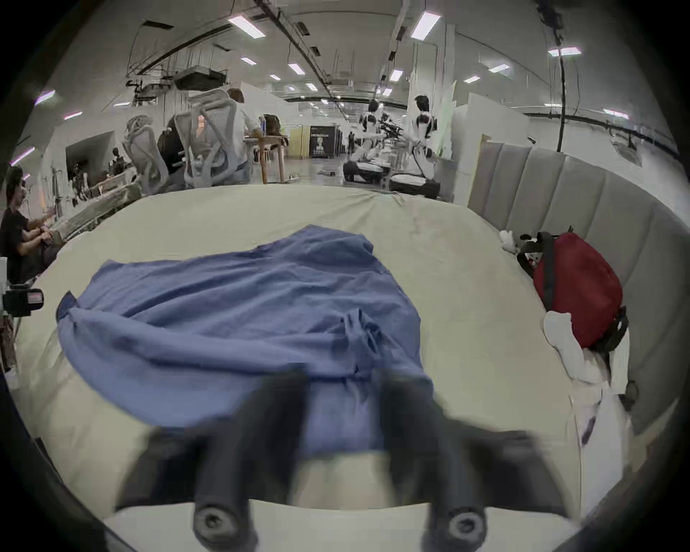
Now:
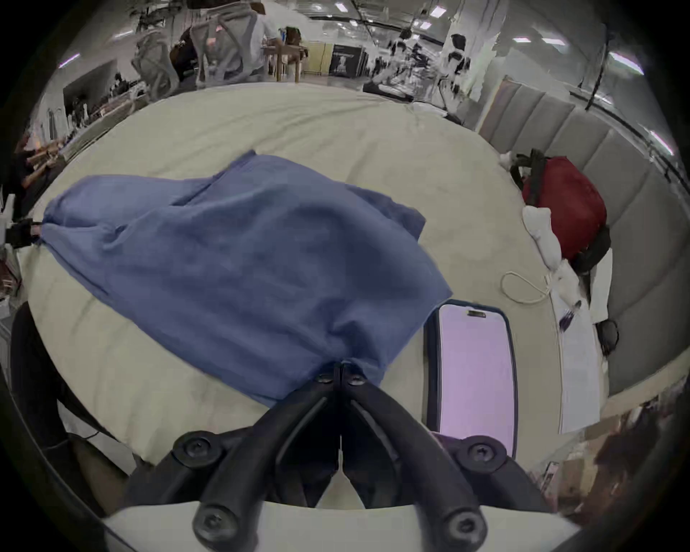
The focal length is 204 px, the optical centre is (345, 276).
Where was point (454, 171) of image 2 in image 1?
[475, 306]
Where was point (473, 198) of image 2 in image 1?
[500, 346]
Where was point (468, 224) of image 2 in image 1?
[501, 397]
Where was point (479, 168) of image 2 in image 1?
[492, 276]
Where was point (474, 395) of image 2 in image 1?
out of view
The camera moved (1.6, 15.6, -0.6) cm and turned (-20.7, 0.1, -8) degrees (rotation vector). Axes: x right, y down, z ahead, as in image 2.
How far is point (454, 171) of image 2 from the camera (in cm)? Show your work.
Same point in image 1: (475, 306)
Lens distortion: too large to triangulate
Depth by eye: about 29.3 cm
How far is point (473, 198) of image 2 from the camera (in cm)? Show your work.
Same point in image 1: (500, 346)
Lens distortion: too large to triangulate
Depth by eye: about 25.1 cm
